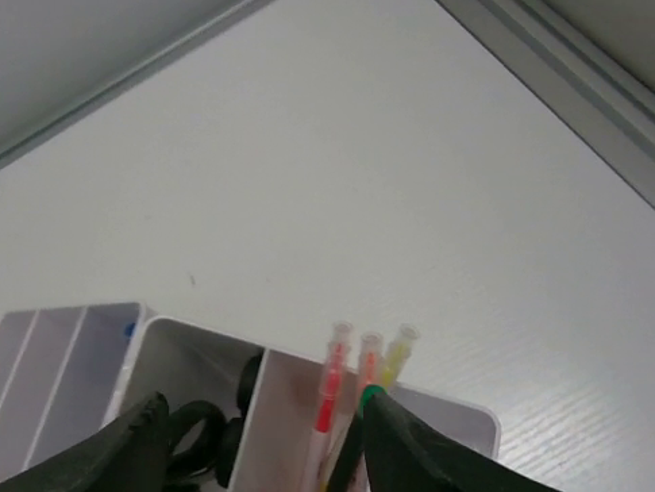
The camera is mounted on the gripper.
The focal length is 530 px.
1. With respect to the gripper, is the white organiser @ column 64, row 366 located on the left or on the right?
Left, that's it.
2. Say whether the arm needs to shift left or right to align with the pen @ column 307, row 488.
Right for the pen @ column 307, row 488.
3. What is the remaining forward travel for the fingers to reach the white organiser (meters)?
About 0.070 meters.
4. Along the approach direction, how far must the gripper still advance to reach the pen @ column 307, row 488 (meters)?
0.025 meters along the approach axis.
